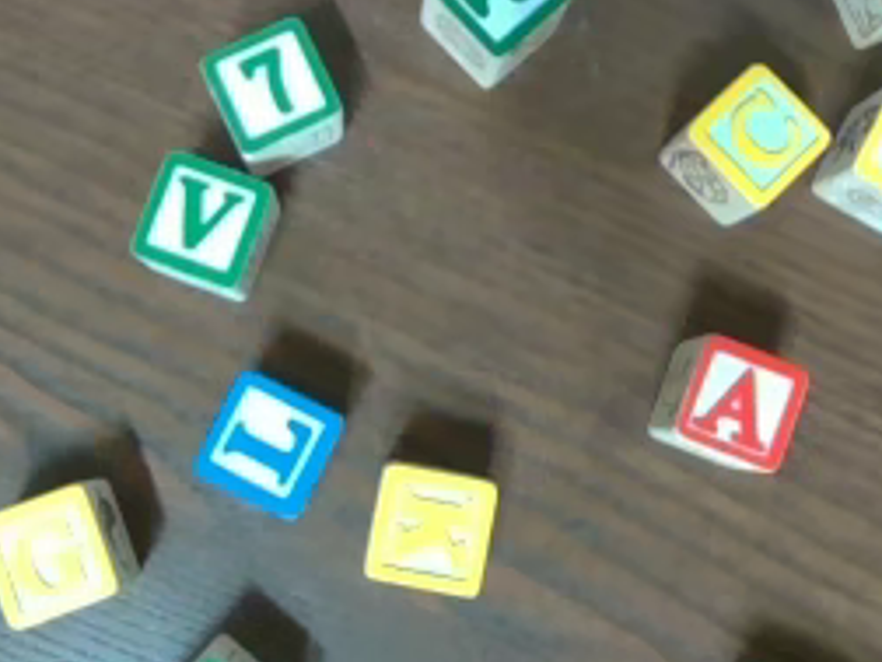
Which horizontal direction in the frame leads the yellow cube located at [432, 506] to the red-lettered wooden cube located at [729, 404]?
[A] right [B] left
[A] right
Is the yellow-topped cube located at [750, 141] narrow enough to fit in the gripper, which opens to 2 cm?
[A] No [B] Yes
[A] No
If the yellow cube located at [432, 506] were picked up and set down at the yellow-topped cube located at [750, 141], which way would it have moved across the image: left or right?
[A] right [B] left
[A] right
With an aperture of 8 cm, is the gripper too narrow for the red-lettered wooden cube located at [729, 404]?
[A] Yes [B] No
[B] No
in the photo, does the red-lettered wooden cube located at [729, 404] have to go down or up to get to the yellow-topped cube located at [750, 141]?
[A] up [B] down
[A] up
